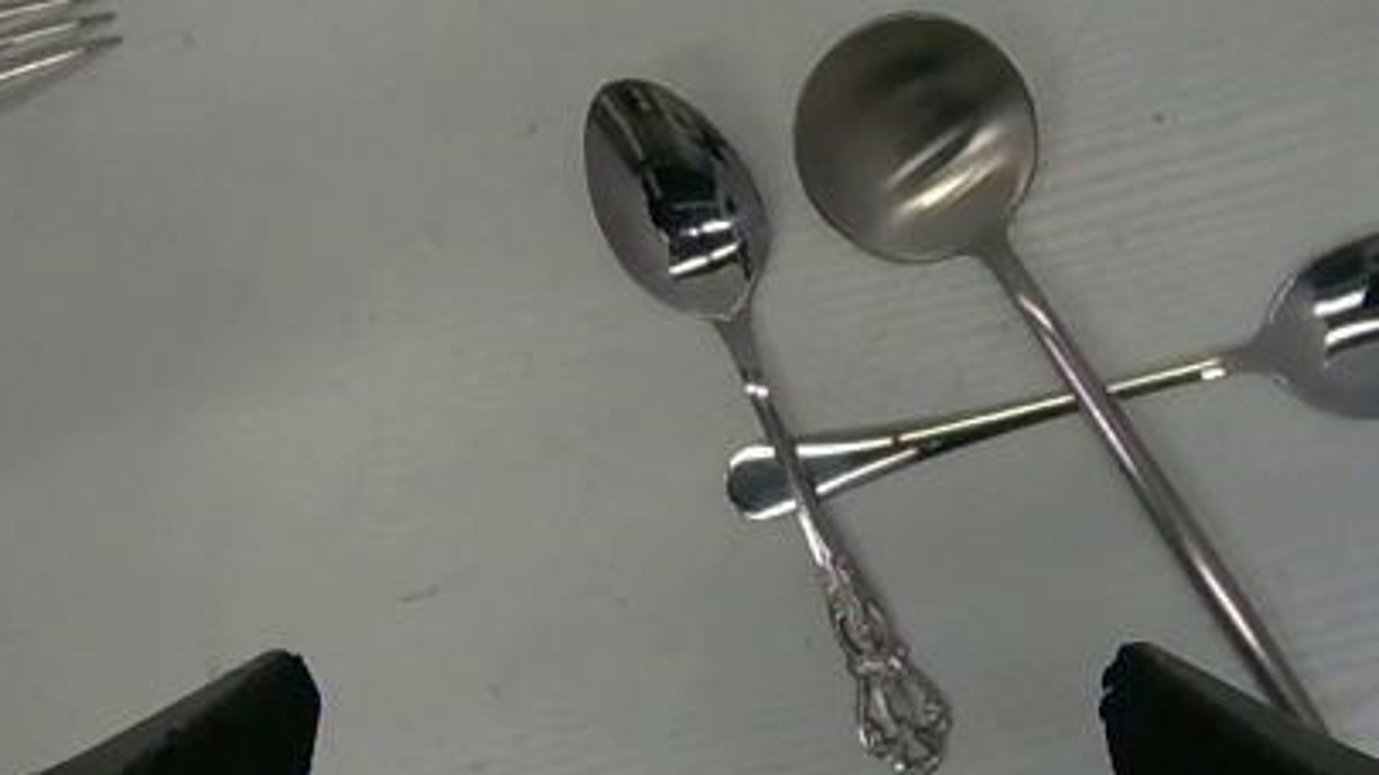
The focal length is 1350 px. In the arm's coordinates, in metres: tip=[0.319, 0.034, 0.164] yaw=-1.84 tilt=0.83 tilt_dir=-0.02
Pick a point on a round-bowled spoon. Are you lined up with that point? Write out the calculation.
Round-bowled spoon: pixel (913, 117)
Where the gripper would land if it went straight down: (898, 509)
Error right in the image ~ 0.006 m
Error up in the image ~ 0.079 m
Image right, in the arm's axes = (cos(yaw), sin(yaw)) = (cos(-1.84), sin(-1.84)) = (-0.266, -0.964)
Image up, in the arm's axes = (-sin(yaw), cos(yaw)) = (0.964, -0.266)
Move = error right * image right + error up * image up = 0.006 * (-0.266, -0.964) + 0.079 * (0.964, -0.266) = (0.075, -0.027) m
New position = tip + move = (0.319, 0.034) + (0.075, -0.027) = (0.394, 0.007) m
Length of the move = sqrt(0.075**2 + (-0.027)**2) = 0.080 m
Lined up (within 0.02 m)? 0.080 >= 0.02, so no
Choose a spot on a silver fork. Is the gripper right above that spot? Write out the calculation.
Silver fork: pixel (1, 32)
Where the gripper would land if it went straight down: (898, 509)
Error right in the image ~ -0.228 m
Error up in the image ~ 0.117 m
Image right, in the arm's axes = (cos(yaw), sin(yaw)) = (cos(-1.84), sin(-1.84)) = (-0.266, -0.964)
Image up, in the arm's axes = (-sin(yaw), cos(yaw)) = (0.964, -0.266)
Move = error right * image right + error up * image up = -0.228 * (-0.266, -0.964) + 0.117 * (0.964, -0.266) = (0.173, 0.189) m
New position = tip + move = (0.319, 0.034) + (0.173, 0.189) = (0.492, 0.223) m
Length of the move = sqrt(0.173**2 + 0.189**2) = 0.256 m
Lined up (within 0.02 m)? 0.256 >= 0.02, so no
